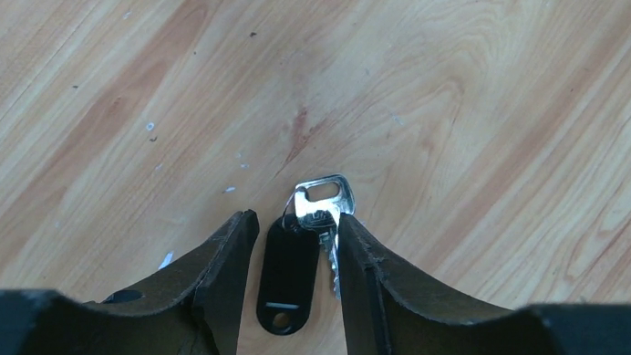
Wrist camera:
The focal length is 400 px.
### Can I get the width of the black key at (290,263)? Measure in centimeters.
approx. 2.2 centimeters

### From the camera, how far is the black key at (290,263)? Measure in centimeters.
approx. 15.8 centimeters

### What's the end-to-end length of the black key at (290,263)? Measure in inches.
approx. 1.8 inches

